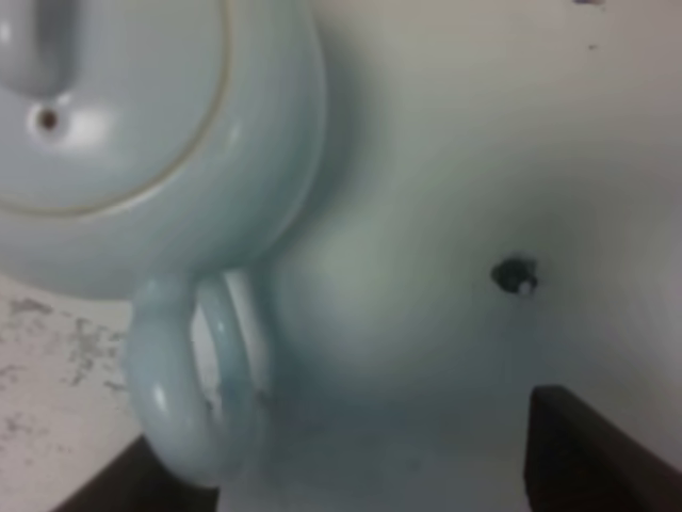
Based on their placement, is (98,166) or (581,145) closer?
(98,166)

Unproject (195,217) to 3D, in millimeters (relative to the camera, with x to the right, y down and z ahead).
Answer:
(-21, -6, 93)

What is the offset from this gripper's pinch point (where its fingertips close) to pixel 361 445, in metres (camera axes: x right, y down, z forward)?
(0.001, 0.014, 0.037)

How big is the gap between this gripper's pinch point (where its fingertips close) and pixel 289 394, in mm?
41

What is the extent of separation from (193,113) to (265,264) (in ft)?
0.242

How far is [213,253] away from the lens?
0.323ft

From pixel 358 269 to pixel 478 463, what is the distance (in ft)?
0.180

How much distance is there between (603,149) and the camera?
6.30 inches

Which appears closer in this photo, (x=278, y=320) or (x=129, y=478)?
(x=129, y=478)

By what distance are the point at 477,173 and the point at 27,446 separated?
0.129 metres

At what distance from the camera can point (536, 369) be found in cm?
15.7

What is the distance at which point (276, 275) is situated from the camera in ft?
0.524

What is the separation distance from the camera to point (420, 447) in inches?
6.14

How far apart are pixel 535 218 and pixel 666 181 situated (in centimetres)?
3.3

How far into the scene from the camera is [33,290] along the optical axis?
161mm

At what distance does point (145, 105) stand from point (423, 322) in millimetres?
92

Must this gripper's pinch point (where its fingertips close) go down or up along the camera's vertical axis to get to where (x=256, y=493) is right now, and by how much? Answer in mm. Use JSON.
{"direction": "down", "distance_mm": 26}

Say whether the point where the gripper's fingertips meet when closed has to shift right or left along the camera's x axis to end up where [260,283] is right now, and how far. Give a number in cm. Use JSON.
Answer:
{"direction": "left", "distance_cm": 2.4}

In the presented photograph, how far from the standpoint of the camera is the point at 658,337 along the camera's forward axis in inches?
6.17

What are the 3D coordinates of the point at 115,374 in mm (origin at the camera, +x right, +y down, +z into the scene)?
(-55, 28, 159)

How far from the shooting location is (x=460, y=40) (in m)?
0.162

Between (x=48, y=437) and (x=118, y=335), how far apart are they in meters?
0.030

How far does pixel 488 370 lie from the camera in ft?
0.515

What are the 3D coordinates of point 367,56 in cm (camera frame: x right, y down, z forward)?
(0.7, -5.1, 16.3)

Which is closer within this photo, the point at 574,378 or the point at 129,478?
the point at 129,478
